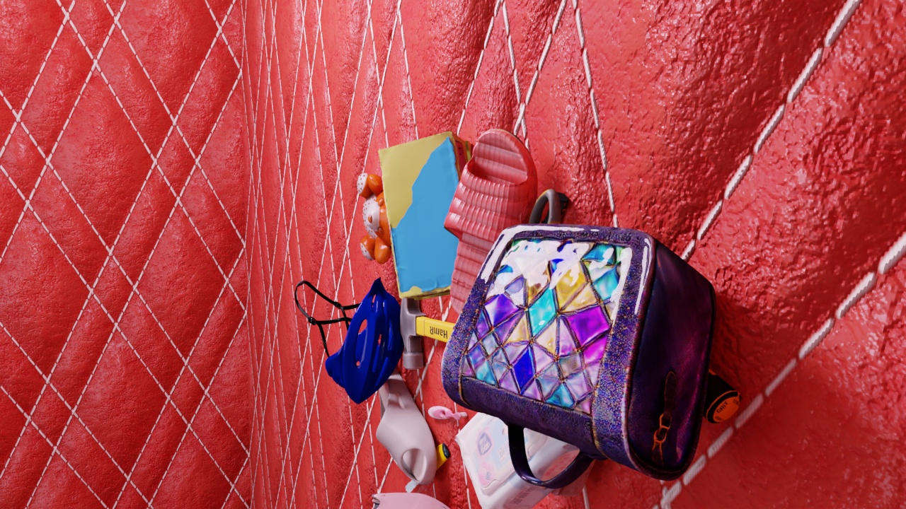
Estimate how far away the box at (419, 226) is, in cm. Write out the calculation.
Endpoints: (422, 137), (445, 294)
True span ≈ 22.4 cm
Span in the image = √((445 - 422)² + (294 - 137)²) = 159 px
Focal length ≈ 650 px
Depth = focal length · true span / span in the image = 650 · 22.4 / 159 = 91.6 cm
